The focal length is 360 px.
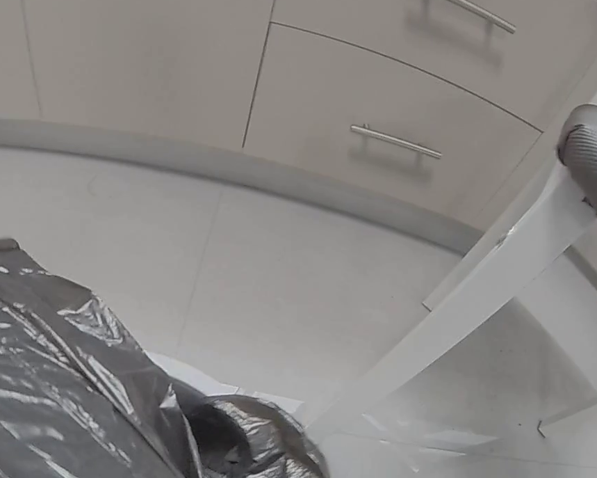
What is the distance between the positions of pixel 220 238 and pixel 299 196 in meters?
0.21

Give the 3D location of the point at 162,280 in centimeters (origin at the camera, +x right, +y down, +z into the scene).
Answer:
(-21.1, 6.0, 53.6)

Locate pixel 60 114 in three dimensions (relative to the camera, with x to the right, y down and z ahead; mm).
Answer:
(-408, -248, 563)

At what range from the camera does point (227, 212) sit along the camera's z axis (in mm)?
685

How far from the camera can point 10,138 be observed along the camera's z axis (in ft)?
2.12

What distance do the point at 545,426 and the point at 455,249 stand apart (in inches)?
16.52

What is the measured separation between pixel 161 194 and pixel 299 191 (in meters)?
0.28

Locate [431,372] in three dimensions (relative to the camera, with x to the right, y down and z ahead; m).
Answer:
(0.237, 0.215, 0.585)

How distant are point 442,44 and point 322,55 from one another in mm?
168

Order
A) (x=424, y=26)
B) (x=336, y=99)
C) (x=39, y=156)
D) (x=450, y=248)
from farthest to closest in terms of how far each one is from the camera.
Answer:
1. (x=450, y=248)
2. (x=39, y=156)
3. (x=336, y=99)
4. (x=424, y=26)

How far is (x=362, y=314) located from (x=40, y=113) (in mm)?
684

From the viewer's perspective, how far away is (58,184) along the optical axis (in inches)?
24.29

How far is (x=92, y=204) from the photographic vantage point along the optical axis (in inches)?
23.76

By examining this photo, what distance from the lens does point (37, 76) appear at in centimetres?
50.8

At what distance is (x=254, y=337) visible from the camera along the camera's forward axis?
518 mm

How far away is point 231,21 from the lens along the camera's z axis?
1.592 ft

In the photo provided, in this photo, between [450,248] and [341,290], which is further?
[450,248]

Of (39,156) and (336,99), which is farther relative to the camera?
(39,156)

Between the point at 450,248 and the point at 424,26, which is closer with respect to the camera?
the point at 424,26

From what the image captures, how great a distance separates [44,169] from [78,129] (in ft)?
0.36

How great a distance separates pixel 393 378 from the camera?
28.2cm

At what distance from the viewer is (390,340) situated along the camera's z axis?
0.60 meters

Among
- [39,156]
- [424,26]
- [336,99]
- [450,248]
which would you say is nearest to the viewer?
[424,26]
